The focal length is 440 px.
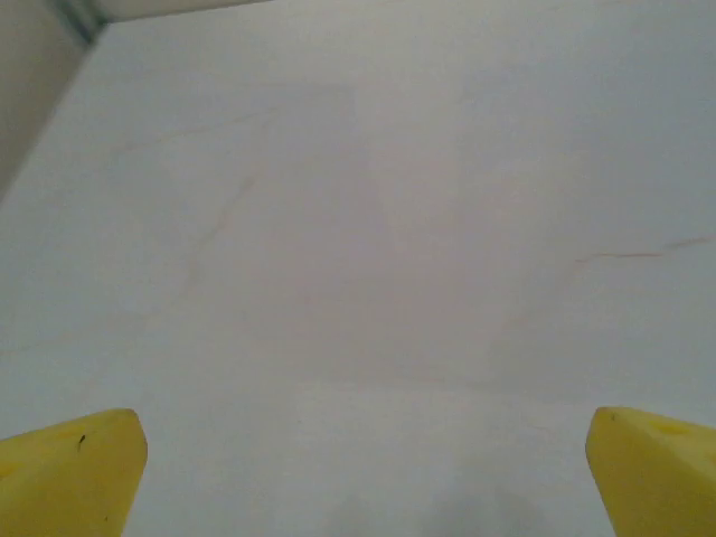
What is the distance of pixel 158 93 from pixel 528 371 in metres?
0.360

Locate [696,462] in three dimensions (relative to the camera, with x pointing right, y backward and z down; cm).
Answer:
(5.3, -6.8, 3.1)

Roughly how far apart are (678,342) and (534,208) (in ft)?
0.316

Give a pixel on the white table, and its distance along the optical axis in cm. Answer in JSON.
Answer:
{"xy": [369, 224], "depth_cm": 26.4}

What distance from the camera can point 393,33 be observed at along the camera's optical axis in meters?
0.357

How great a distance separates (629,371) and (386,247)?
0.440 ft

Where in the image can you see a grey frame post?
[82,15]

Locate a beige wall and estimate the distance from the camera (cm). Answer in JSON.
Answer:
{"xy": [28, 101], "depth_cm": 42.3}

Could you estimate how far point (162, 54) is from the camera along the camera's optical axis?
404mm

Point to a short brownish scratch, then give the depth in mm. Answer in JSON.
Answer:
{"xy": [639, 255], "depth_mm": 224}

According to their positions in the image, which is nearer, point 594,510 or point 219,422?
point 594,510

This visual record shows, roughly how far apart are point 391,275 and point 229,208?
121mm

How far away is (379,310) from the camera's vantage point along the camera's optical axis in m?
0.235

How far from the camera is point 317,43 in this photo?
36.9cm

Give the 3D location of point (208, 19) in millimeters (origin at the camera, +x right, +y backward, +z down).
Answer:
(-146, -422, -239)

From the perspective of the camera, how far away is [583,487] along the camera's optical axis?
0.586 ft

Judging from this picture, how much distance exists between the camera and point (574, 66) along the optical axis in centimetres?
30.1

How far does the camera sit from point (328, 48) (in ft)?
1.188

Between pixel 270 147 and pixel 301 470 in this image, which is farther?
pixel 270 147

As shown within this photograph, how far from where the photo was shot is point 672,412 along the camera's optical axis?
0.186 meters

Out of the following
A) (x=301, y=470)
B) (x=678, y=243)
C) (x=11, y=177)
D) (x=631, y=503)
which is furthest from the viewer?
(x=11, y=177)
